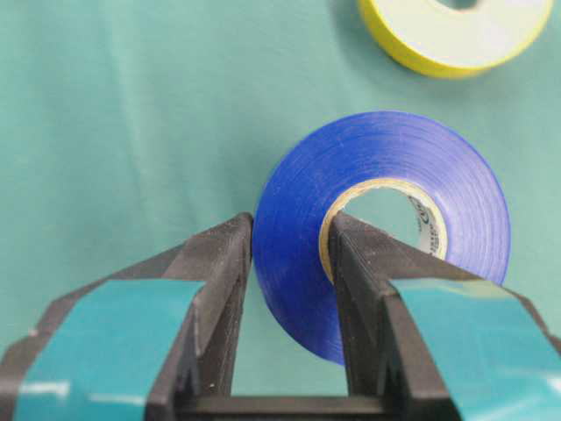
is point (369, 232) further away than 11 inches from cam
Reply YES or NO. NO
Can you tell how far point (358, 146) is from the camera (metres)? Estimated at 0.150 metres.
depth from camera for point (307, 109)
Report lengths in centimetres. 23.4 centimetres from the camera.
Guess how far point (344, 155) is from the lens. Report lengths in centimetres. Approximately 15.0 centimetres.
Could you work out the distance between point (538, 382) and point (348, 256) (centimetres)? Best guess: 5.5 centimetres.
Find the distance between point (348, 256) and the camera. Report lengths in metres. Looks like 0.121 metres.
